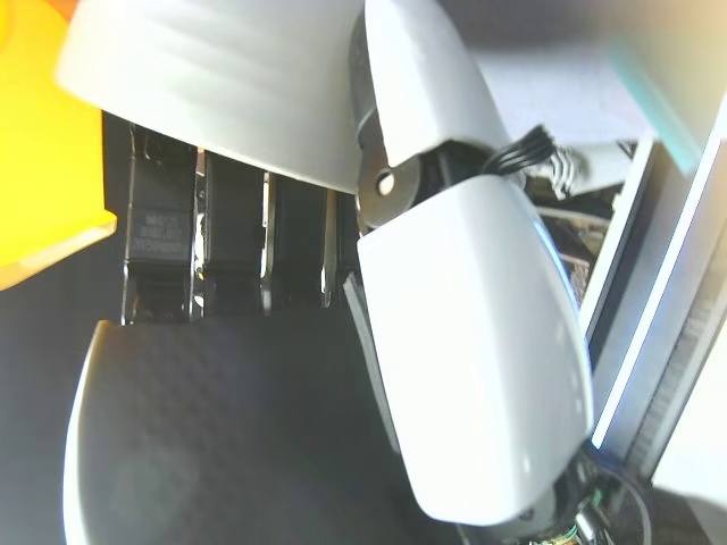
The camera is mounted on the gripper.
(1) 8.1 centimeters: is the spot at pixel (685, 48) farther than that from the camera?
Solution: Yes
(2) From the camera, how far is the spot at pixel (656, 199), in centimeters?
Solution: 41.4 centimeters or so.
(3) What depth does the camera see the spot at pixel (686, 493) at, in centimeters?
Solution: Around 36.4 centimeters.
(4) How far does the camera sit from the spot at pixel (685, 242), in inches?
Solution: Around 14.9 inches.
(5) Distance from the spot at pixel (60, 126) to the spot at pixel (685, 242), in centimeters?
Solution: About 55.3 centimeters apart.
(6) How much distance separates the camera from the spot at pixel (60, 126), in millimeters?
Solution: Somewhere near 188 millimeters.
